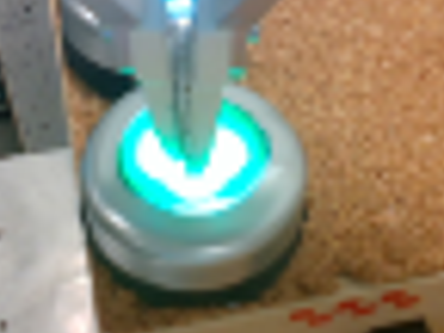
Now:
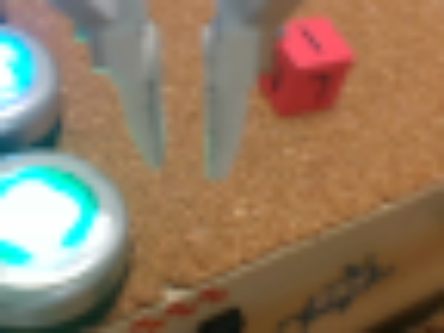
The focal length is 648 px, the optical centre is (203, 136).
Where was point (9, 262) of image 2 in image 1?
[155, 204]
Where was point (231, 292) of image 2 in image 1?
[422, 300]
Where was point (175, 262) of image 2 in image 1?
[358, 245]
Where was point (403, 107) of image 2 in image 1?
out of view
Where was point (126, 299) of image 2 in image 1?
[290, 278]
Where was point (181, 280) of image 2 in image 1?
[362, 272]
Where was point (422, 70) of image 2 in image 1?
out of view
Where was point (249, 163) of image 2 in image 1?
out of view
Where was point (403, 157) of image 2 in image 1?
out of view
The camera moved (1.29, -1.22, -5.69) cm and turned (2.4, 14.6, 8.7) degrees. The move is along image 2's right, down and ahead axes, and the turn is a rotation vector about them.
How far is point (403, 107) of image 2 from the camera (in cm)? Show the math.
Same point in image 1: out of view, so can't triangulate
Depth ≈ 36.3 cm
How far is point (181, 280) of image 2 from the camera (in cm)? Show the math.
Same point in image 1: (362, 272)
Lens distortion: small
Without the rotation = (362, 272) rotated by (-2.4, -14.6, -8.7) degrees = (215, 283)
Disparity in x = 215 - 181 = 34 px
Pixels from centre = 215 - 203 = 12 px
Depth = (focal length × move right - pixels from centre × move ahead) / disparity = (648 × 1.29 - 12 × (-5.69)) / 34 = (835.92 - (-68.28)) / 34 = 904.2 / 34 = 26.6 cm
